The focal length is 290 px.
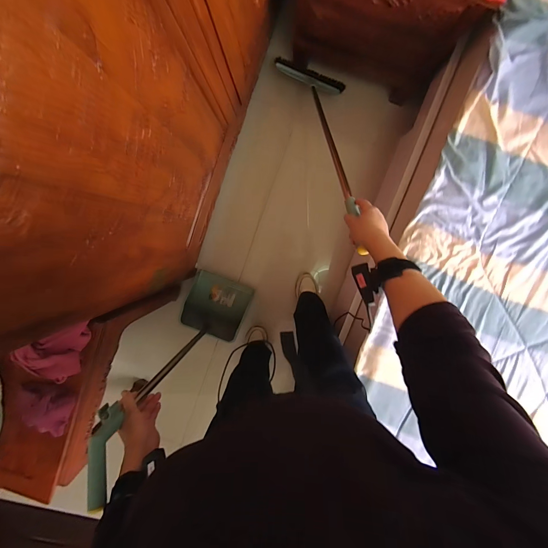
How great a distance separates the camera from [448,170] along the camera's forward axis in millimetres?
750

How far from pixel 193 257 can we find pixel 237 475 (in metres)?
0.856

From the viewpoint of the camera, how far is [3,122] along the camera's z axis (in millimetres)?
317

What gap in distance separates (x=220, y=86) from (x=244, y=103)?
27.9cm

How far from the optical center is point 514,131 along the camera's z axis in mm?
735

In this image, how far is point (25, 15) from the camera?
0.980 feet

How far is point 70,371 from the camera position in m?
0.718

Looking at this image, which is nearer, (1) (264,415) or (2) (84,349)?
(1) (264,415)

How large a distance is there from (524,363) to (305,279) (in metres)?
0.731

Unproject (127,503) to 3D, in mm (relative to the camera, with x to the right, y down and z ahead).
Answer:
(-204, 319, 403)

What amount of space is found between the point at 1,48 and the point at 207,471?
1.900 ft

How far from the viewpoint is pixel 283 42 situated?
1065 mm

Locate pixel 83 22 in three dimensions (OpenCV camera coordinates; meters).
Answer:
(-0.236, -0.312, 0.360)

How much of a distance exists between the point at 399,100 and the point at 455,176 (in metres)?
0.544

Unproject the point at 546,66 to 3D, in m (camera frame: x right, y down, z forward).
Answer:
(0.659, -0.502, 0.701)

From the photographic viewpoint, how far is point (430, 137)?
2.965 ft

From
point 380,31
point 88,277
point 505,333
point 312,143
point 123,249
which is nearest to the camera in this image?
point 88,277

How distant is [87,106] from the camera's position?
1.349 feet

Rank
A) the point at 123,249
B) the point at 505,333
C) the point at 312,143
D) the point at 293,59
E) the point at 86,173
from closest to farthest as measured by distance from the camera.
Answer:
the point at 86,173
the point at 123,249
the point at 505,333
the point at 293,59
the point at 312,143

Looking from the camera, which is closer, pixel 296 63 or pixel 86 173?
pixel 86 173

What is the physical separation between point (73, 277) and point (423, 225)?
0.810 metres

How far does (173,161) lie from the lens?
719 mm

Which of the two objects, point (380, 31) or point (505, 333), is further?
point (380, 31)
